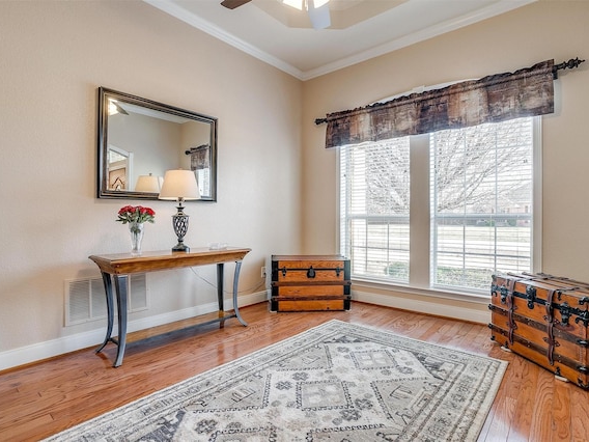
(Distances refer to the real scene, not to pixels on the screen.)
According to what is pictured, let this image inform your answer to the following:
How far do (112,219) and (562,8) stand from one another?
4205 mm

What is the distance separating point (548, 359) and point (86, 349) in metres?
3.34

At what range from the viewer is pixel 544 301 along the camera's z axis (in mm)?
2220

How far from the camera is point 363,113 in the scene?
3.97 metres

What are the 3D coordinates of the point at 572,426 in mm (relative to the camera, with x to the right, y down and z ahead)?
(1374, 1016, 1629)

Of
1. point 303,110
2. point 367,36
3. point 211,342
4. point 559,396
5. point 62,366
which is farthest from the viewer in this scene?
point 303,110

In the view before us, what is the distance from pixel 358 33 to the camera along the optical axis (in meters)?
3.58

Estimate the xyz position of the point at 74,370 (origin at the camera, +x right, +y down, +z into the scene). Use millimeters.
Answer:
(-1510, 1027, 2249)

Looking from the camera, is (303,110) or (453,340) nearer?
(453,340)

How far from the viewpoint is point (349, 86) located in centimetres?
418

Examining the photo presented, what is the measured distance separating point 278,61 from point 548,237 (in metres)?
3.51

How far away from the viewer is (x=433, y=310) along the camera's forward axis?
3505mm

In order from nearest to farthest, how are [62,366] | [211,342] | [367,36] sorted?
[62,366] < [211,342] < [367,36]

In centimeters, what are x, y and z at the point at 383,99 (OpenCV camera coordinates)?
(105, -144, 389)

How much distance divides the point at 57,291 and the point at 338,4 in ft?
12.0

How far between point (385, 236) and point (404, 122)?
1300 mm

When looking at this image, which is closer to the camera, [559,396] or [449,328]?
[559,396]

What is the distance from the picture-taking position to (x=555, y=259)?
9.34 feet

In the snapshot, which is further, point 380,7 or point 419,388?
point 380,7

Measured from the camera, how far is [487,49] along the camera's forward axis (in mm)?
3190

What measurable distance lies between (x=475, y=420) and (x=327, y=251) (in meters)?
2.85

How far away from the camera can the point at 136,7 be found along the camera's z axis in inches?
114

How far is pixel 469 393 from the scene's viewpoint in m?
1.93
